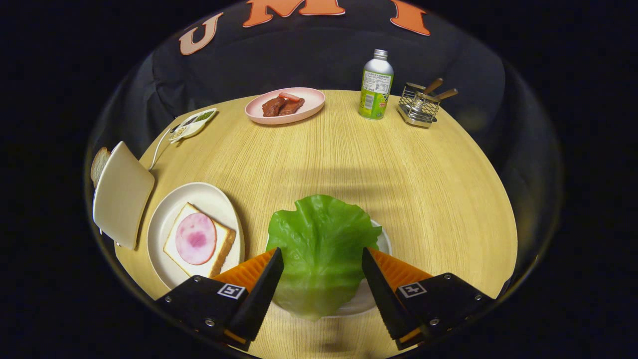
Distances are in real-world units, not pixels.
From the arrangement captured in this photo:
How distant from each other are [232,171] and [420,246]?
0.33 meters

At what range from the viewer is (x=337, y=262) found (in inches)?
5.33

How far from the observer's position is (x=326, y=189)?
0.23 meters

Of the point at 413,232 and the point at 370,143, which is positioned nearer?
the point at 413,232

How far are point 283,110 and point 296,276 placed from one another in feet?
1.20

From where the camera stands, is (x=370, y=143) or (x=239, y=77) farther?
(x=239, y=77)

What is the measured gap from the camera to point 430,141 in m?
0.29

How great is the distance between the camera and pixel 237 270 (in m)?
0.09

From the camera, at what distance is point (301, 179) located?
0.798ft

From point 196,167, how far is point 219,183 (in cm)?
10.4

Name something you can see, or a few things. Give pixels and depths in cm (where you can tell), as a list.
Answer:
- cream toaster (122,194)
- pink plate (311,102): 37.6 cm
- small white tray (384,244): 16.0 cm
- white oval plate (199,194): 20.6 cm
- green lettuce leaf (321,249): 14.0 cm
- round pink ham slice (196,238): 14.9 cm

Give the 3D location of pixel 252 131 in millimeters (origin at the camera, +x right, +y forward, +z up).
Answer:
(-159, 324, 140)

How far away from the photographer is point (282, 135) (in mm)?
306

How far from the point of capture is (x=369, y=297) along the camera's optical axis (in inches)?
5.29

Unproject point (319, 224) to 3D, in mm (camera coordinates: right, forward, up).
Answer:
(-4, 154, -43)

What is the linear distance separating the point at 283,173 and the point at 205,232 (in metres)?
0.15

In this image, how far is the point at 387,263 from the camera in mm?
108
